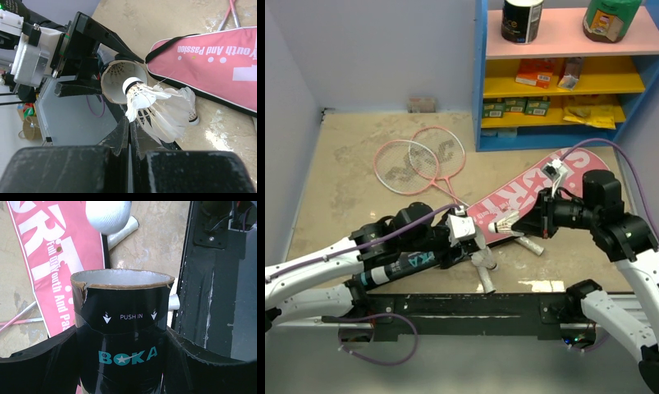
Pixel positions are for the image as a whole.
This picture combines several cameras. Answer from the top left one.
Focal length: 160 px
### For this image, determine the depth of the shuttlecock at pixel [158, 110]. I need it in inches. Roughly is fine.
That's 6 inches.

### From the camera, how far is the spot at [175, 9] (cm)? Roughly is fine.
Roughly 44 centimetres from the viewpoint.

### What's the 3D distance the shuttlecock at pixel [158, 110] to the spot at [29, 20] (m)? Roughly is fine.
Somewhere around 0.22 metres.

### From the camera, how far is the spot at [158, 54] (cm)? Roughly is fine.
42 centimetres or so.

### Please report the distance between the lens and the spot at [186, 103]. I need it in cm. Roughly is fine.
The camera is 16 centimetres from the spot at [186, 103].

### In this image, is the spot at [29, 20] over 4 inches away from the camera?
yes

